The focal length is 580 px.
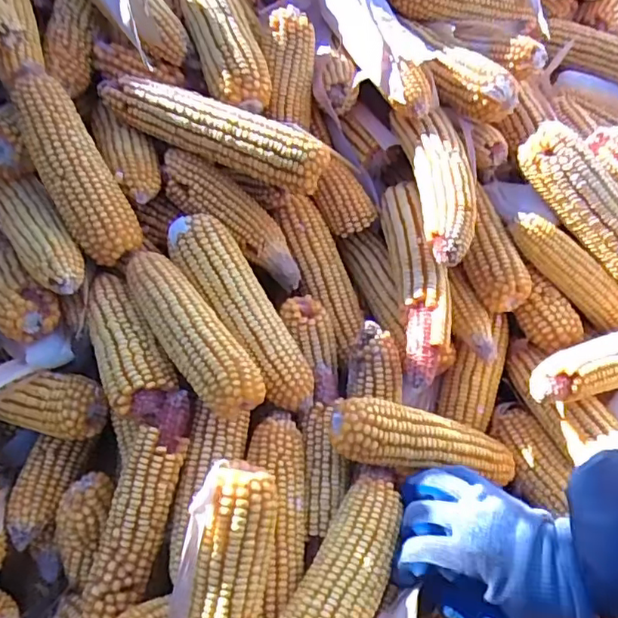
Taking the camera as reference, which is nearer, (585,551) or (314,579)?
(585,551)

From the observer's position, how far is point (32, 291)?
50.1 centimetres

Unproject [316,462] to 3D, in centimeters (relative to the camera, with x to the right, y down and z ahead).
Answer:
(0.6, 13.2, 49.8)

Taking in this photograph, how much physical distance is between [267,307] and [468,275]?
199 millimetres

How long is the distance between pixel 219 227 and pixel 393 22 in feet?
0.912

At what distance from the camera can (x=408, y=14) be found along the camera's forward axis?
617 millimetres

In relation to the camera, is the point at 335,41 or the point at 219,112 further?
the point at 335,41

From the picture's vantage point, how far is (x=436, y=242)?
516 mm

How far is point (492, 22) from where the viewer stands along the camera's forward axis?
60.9cm

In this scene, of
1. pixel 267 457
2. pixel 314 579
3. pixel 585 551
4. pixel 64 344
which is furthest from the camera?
pixel 64 344

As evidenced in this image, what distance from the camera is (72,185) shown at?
1.615ft

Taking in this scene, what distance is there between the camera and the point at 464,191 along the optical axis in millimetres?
529

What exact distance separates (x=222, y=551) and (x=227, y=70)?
1.357 ft

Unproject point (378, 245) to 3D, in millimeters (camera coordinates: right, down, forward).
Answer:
(74, -68, 618)

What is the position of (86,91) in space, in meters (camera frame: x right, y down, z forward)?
(-0.221, -0.215, 0.576)

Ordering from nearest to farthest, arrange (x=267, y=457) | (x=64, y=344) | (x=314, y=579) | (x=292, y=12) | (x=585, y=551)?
(x=585, y=551)
(x=314, y=579)
(x=267, y=457)
(x=64, y=344)
(x=292, y=12)

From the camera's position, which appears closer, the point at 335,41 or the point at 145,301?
the point at 145,301

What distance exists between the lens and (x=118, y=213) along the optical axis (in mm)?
503

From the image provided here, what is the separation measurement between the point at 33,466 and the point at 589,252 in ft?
1.808

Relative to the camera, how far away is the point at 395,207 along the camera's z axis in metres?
0.590

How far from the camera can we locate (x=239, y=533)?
39.2cm

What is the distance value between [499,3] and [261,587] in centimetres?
60.8

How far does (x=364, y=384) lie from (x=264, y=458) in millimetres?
113
